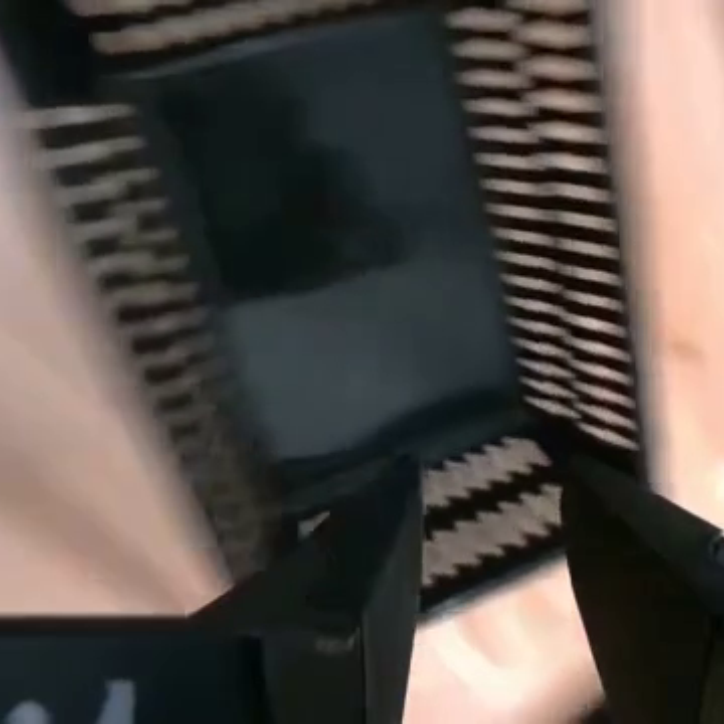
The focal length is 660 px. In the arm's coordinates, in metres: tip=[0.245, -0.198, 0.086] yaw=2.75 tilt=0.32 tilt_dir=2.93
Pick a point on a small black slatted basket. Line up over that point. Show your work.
Small black slatted basket: pixel (344, 264)
Going straight down, the gripper lands at: (380, 341)
Gap right in the image ~ -0.010 m
Gap up in the image ~ 0.023 m
Image right, in the arm's axes = (cos(yaw), sin(yaw)) = (cos(2.75), sin(2.75)) = (-0.924, 0.382)
Image up, in the arm's axes = (-sin(yaw), cos(yaw)) = (-0.382, -0.924)
Move = gap right * image right + gap up * image up = -0.010 * (-0.924, 0.382) + 0.023 * (-0.382, -0.924) = (0.000, -0.025) m
Goal = tip + move = (0.245, -0.198) + (0.000, -0.025) = (0.245, -0.223) m
Distance to move = sqrt(0.000**2 + (-0.025)**2) = 0.025 m
Lined up already (within 0.02 m)? 0.025 >= 0.02, so no
